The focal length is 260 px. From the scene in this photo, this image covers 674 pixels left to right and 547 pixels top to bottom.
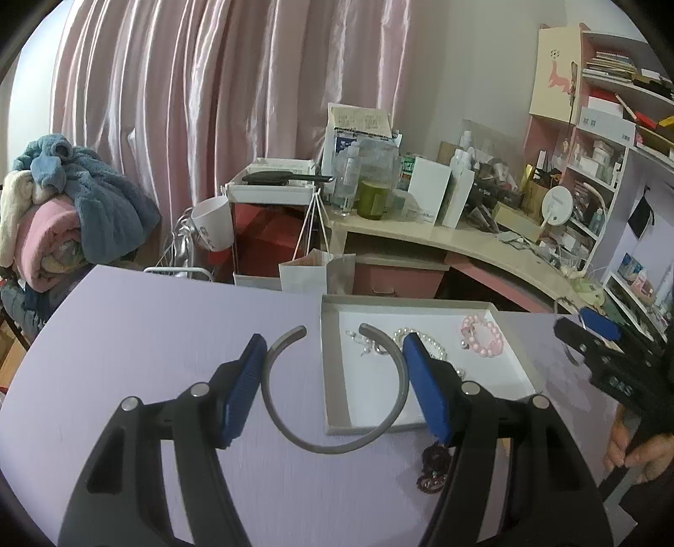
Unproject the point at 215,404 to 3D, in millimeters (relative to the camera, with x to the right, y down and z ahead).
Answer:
(-36, 39, 65)

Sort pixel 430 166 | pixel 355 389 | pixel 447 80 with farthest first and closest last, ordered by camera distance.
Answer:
pixel 447 80 → pixel 430 166 → pixel 355 389

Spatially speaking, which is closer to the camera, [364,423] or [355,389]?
[364,423]

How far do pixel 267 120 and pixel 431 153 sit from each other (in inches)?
26.04

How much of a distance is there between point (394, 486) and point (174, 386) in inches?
9.80

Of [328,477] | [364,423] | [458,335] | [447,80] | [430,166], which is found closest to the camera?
[328,477]

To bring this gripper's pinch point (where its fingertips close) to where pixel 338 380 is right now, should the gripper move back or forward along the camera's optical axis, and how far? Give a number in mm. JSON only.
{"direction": "forward", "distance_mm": 143}

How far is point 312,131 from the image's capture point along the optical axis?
834 mm

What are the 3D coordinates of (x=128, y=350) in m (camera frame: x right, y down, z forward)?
(-0.265, 0.096, 0.241)

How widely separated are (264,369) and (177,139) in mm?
981

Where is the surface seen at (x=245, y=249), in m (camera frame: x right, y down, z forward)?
(-0.234, -0.066, 0.642)

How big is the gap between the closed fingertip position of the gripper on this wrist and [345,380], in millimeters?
167

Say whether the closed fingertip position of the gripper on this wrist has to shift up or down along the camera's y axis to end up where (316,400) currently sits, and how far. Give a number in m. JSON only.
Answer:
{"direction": "down", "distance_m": 0.098}

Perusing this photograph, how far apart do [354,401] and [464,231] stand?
717 millimetres

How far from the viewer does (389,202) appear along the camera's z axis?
712 mm

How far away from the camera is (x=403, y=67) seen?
64.5cm

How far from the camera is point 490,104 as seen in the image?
2.589 feet

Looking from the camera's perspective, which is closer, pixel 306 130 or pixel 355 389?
pixel 355 389

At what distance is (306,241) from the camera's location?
0.63 m

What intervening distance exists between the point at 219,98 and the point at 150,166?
1.277 ft

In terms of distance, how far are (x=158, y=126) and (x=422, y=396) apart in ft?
3.57

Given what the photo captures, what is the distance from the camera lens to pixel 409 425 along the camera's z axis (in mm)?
216

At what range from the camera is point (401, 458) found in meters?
0.20

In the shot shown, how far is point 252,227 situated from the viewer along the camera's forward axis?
0.65 meters

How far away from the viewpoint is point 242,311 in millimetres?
339

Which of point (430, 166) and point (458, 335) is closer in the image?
point (458, 335)

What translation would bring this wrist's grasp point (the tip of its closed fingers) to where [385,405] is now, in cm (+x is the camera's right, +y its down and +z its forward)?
(5.5, 10.7, 12.2)
